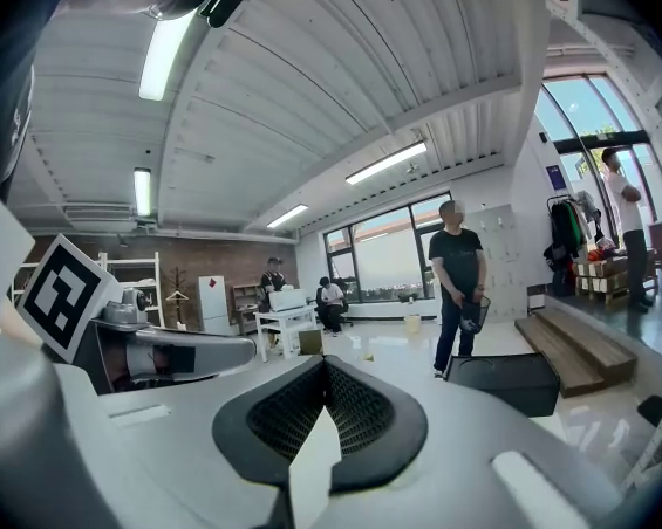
The distance from the camera to the spot at column 226, row 262 is 4.0 m.
The depth of the spot at column 271, row 300 is 2.3 m.
The spot at column 335, row 169 is at a depth of 2.4 m.
